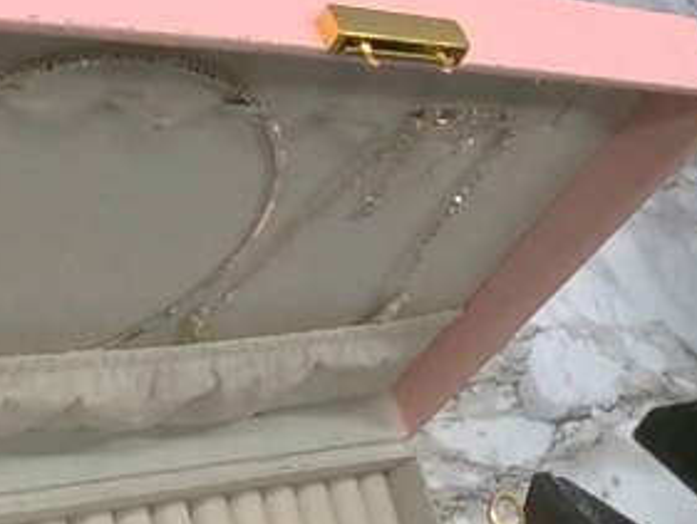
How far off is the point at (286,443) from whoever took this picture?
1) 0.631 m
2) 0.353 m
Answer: 2
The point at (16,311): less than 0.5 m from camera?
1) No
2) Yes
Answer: 2
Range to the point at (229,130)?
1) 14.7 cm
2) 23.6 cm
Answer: 2
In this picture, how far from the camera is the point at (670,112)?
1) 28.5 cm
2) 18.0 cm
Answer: 1
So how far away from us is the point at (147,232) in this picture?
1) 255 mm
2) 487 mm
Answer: 1
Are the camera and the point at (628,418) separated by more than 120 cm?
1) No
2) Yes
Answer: 1
